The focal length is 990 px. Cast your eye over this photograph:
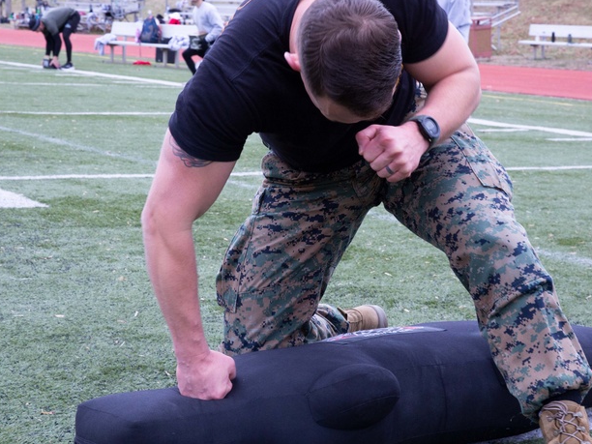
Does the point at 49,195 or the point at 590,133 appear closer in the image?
the point at 49,195

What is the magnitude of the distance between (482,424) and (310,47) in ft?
3.94

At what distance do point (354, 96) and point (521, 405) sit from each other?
0.93 metres

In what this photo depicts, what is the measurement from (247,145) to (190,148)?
654 cm

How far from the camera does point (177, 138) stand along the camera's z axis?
2423mm

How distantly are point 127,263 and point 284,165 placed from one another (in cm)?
182

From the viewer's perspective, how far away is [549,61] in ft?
82.4

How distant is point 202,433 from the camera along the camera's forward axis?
242cm

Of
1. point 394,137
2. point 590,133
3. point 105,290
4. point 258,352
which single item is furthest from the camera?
point 590,133

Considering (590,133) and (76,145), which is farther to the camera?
(590,133)

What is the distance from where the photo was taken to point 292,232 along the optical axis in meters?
2.99

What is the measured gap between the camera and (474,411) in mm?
2696

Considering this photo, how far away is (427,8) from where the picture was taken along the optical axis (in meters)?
2.62

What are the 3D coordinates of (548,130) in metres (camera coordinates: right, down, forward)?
(2.85, -1.04, 11.08)

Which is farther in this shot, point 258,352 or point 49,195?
point 49,195

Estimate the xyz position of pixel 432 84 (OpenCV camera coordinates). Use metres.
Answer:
(0.38, -0.38, 2.75)

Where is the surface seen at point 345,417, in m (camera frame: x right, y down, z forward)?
(0.13, 0.49, 2.50)

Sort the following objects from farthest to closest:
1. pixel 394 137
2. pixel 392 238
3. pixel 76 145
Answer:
pixel 76 145 > pixel 392 238 > pixel 394 137

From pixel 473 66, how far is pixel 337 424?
1084 millimetres

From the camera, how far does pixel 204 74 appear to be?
244cm

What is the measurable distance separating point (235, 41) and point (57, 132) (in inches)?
281

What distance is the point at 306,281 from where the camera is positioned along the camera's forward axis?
9.99 feet

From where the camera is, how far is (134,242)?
5.06 m
